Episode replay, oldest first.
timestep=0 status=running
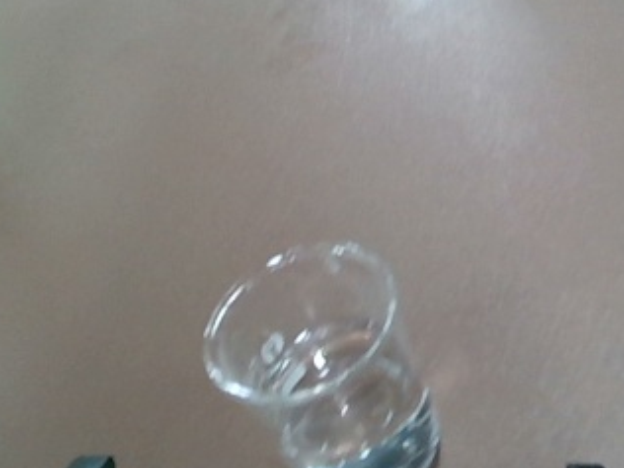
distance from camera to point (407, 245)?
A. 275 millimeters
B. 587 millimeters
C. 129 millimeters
A
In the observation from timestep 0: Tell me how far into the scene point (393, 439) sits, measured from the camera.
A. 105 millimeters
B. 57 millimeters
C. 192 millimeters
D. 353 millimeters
C
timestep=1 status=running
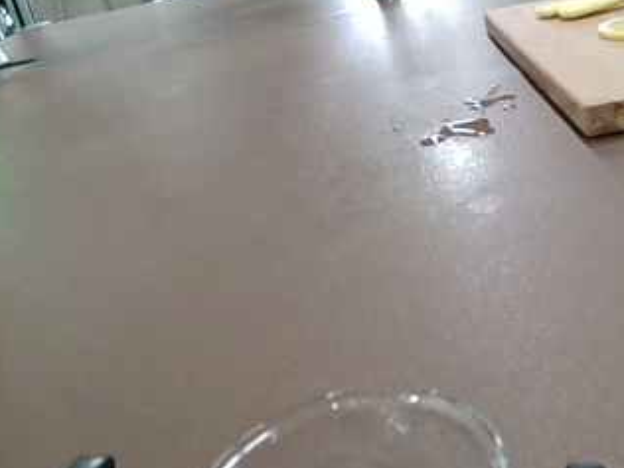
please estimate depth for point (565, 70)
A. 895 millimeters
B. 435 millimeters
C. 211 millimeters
B
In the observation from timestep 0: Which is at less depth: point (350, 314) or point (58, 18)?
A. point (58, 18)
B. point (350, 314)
B
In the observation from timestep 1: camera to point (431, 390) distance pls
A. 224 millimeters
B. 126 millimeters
A
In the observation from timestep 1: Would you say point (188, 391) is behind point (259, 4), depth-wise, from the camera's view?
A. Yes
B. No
B
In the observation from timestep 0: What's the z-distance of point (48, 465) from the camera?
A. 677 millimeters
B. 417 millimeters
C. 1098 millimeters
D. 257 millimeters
D
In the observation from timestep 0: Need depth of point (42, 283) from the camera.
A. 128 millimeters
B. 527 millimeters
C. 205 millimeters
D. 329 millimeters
D
